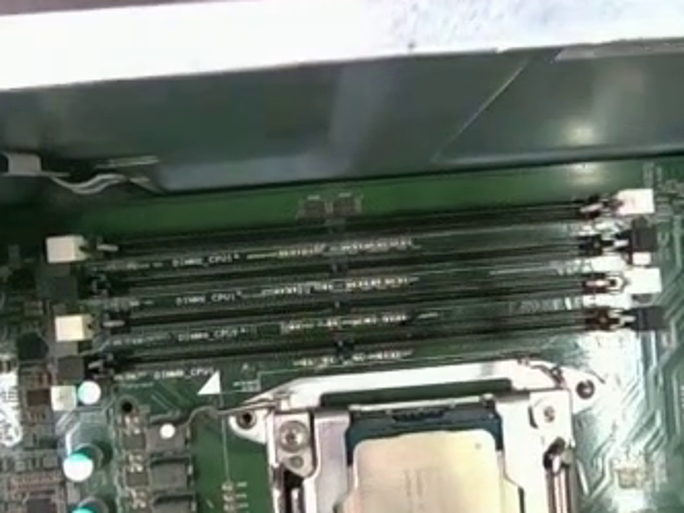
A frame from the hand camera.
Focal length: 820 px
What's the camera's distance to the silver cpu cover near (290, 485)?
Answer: 0.220 metres.
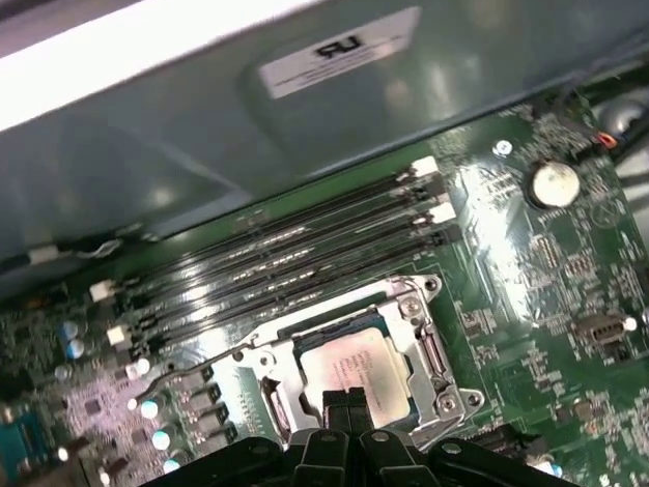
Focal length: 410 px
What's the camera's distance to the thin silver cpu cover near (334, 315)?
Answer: 0.186 metres.
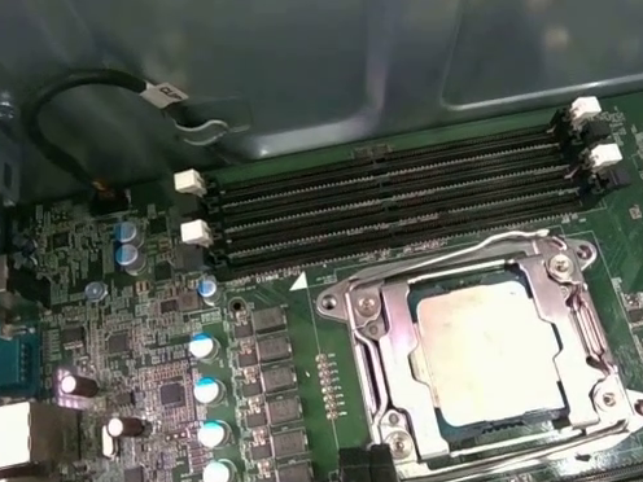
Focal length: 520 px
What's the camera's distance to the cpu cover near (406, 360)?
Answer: 0.166 metres.
